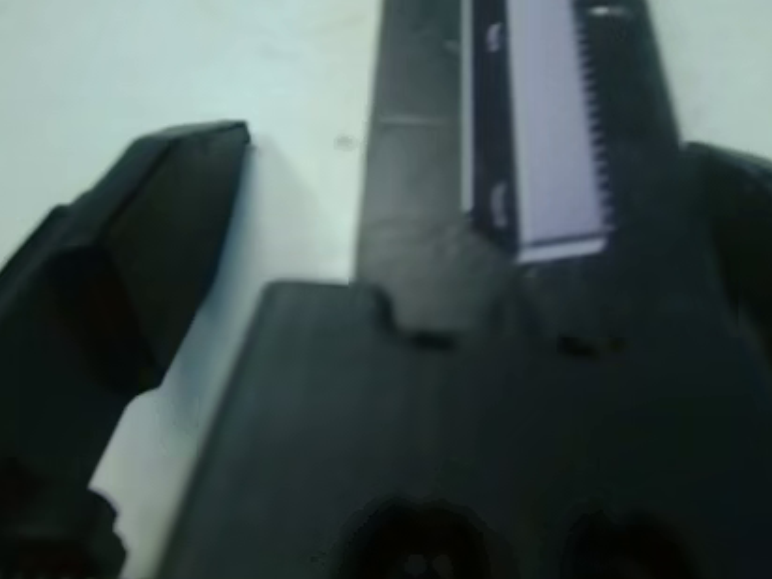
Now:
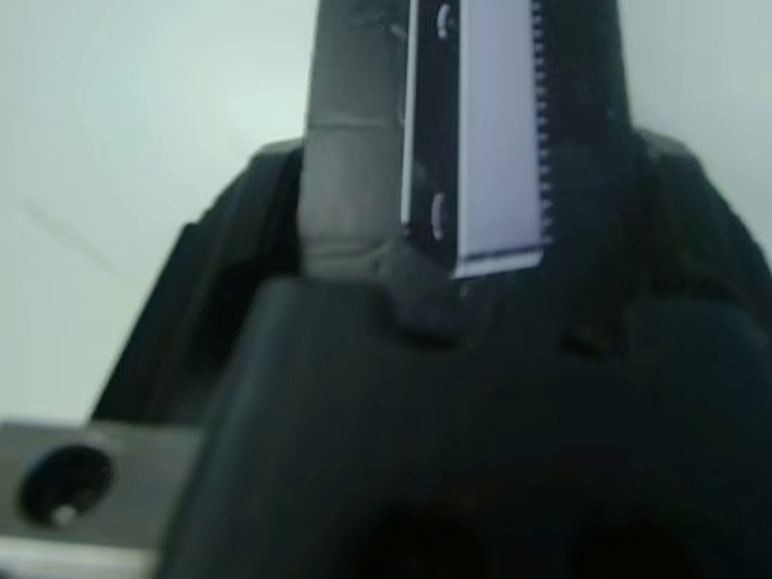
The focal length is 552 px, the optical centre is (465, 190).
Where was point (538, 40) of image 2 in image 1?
moved
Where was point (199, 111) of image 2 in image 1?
out of view
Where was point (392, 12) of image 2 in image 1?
moved
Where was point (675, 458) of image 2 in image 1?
on the gripper
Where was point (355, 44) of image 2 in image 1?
moved
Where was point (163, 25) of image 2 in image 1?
out of view
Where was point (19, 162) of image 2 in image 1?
out of view
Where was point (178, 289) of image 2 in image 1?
on the gripper
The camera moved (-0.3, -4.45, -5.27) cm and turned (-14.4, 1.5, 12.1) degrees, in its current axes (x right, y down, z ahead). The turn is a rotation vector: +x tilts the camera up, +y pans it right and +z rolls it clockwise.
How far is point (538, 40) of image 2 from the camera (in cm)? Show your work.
Same point in image 1: it moved, so can't triangulate
Estimated depth: about 9.8 cm
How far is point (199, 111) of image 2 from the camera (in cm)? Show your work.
Same point in image 1: out of view, so can't triangulate
Estimated depth: about 17.6 cm
